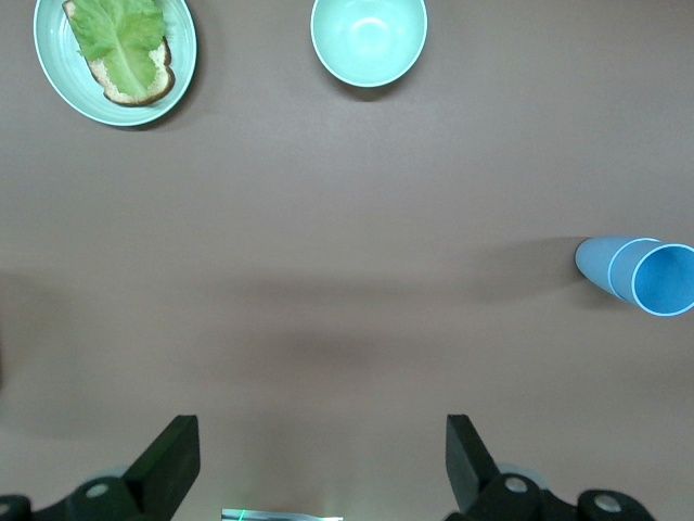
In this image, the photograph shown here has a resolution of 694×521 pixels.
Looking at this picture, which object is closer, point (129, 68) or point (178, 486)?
point (178, 486)

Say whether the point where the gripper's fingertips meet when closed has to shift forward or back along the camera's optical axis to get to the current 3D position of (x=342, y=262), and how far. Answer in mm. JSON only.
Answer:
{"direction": "forward", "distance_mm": 426}

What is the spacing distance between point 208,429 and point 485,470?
2.028ft

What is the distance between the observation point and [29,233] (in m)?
0.588

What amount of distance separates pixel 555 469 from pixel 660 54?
60.2 centimetres

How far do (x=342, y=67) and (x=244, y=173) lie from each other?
0.186 meters

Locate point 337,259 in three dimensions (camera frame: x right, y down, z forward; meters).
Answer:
(-0.018, -0.007, 0.590)

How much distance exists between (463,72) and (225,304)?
17.81 inches

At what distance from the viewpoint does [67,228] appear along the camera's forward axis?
1.923ft

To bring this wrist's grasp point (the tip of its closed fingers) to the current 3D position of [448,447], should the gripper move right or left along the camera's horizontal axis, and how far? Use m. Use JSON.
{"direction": "right", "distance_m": 0.044}

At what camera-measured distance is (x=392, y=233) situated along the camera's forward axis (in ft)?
1.910

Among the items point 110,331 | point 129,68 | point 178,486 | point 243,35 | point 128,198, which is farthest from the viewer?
point 110,331

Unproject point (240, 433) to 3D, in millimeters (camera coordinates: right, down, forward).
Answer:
(-170, 259, 643)

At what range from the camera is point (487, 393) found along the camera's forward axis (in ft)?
2.050

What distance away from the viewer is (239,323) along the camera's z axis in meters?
0.610

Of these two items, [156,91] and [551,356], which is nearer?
[156,91]

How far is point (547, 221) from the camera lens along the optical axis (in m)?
0.576

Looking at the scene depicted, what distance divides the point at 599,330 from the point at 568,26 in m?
0.413

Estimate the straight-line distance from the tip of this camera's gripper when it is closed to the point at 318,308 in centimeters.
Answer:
44.1

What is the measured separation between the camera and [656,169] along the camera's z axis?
56.1cm

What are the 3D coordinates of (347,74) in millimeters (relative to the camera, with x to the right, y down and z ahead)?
(-4, -238, 522)

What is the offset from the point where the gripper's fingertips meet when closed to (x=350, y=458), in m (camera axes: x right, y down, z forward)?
(0.011, 0.237, 0.485)

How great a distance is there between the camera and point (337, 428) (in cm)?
63.9

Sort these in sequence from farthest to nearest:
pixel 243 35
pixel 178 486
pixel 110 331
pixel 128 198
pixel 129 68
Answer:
1. pixel 110 331
2. pixel 128 198
3. pixel 243 35
4. pixel 129 68
5. pixel 178 486

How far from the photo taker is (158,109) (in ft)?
1.773

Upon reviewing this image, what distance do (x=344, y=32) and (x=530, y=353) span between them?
509 mm

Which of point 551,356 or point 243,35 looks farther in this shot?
point 551,356
